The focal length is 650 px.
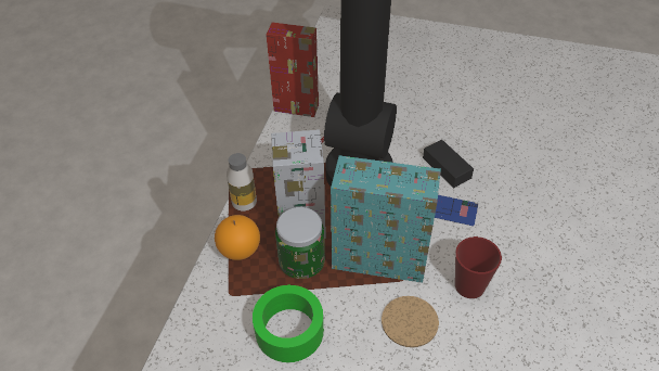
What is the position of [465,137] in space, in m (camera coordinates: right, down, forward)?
(0.268, -0.095, 1.281)

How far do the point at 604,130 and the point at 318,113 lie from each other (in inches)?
22.39

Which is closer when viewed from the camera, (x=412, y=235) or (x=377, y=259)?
(x=412, y=235)

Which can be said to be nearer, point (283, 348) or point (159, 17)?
point (283, 348)

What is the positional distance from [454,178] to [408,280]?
0.737 ft

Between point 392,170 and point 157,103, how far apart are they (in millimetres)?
1516

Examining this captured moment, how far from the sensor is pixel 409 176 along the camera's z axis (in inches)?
36.88

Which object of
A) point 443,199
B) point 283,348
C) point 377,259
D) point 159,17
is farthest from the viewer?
point 159,17

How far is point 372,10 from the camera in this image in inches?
36.01

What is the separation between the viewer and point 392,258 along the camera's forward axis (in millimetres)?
1025

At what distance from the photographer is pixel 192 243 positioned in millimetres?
1866

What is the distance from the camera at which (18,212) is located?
1950mm

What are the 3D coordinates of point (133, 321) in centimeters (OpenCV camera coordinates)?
(-51.5, 35.8, 170.0)

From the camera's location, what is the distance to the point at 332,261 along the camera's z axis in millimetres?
1064

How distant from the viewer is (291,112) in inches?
52.26

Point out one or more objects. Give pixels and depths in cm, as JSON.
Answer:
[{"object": "box", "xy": [299, 171], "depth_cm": 98.7}, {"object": "cup", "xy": [477, 260], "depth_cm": 104.3}, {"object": "block", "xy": [448, 163], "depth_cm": 119.5}]

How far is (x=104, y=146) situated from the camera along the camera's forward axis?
212.9 centimetres

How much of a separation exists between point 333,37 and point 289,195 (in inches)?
23.55
